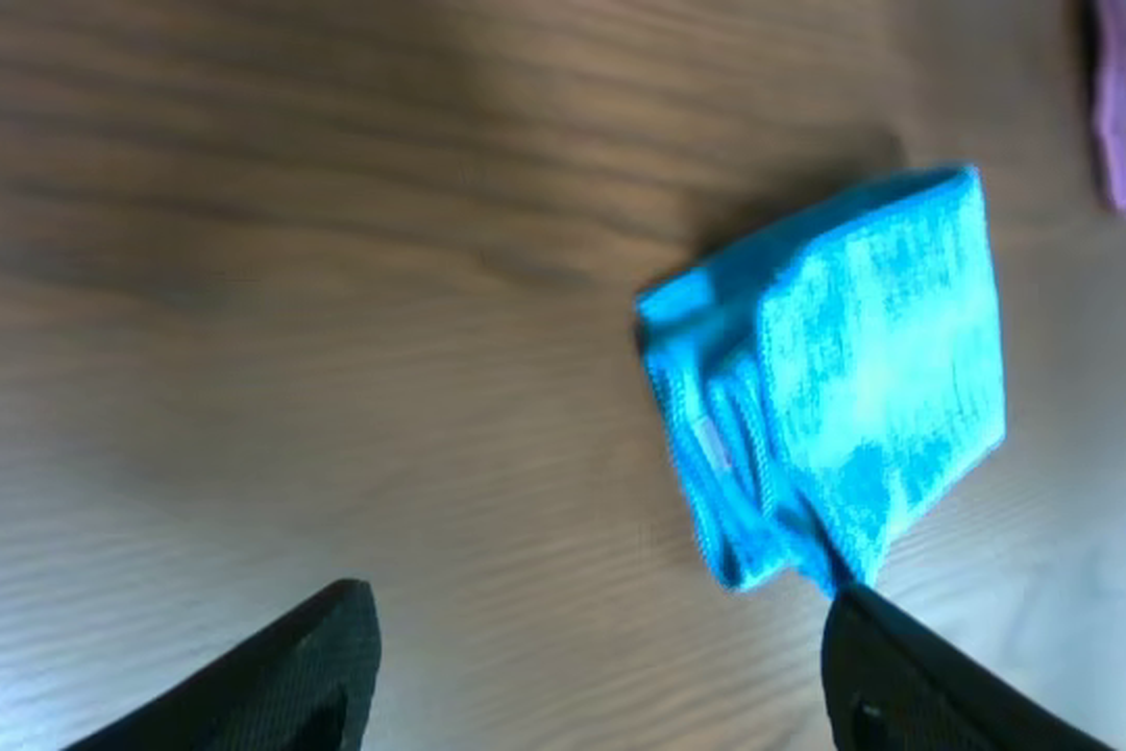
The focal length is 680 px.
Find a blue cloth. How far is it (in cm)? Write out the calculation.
Position in the image: (824, 341)
Edge pixels: (795, 215), (891, 542)
Span in pixels = √((891 − 795)² + (542 − 215)²) = 341 px
Actual span ≈ 12.2 cm
Distance = focal length × actual span / span in pixels = 680 × 12.2 / 341 = 24.3 cm
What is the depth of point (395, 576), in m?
0.18
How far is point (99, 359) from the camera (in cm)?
14.2
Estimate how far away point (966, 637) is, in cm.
36.1
